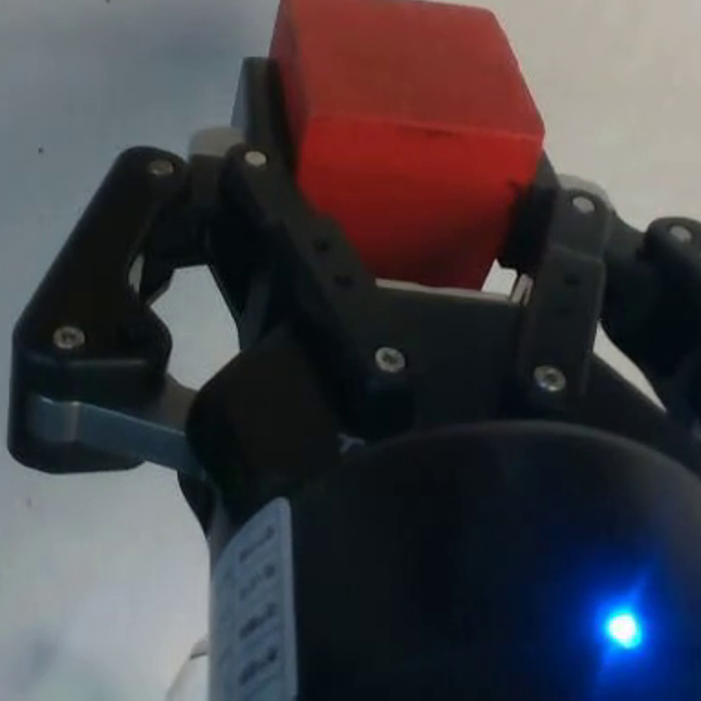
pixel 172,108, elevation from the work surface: 0.00m
